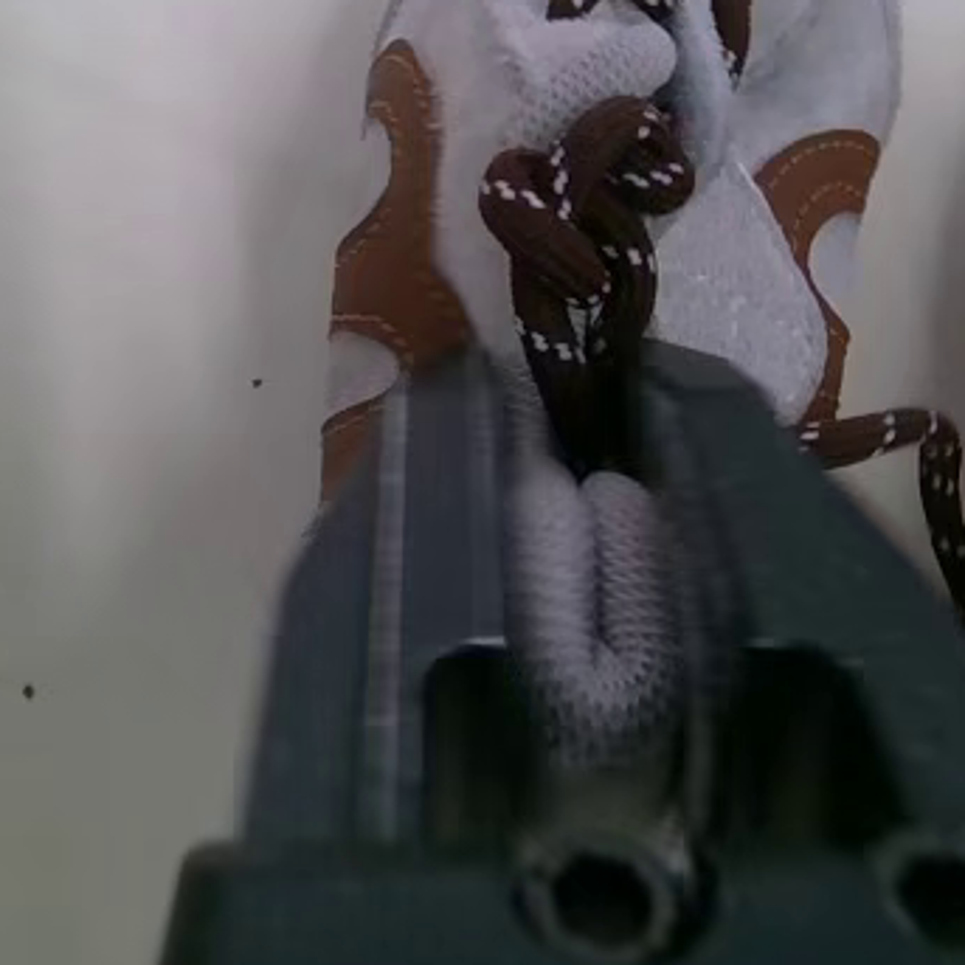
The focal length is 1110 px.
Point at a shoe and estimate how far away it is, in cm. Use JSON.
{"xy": [634, 80], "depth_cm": 9.5}
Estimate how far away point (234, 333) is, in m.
0.14
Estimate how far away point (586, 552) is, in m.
0.07
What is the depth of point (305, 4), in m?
0.17
